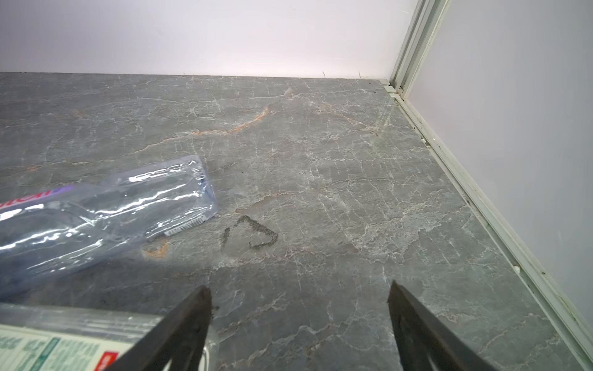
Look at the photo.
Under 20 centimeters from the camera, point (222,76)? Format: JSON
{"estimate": false}
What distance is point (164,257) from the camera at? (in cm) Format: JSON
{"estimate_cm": 17.2}
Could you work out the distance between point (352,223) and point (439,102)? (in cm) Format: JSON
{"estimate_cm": 30.0}
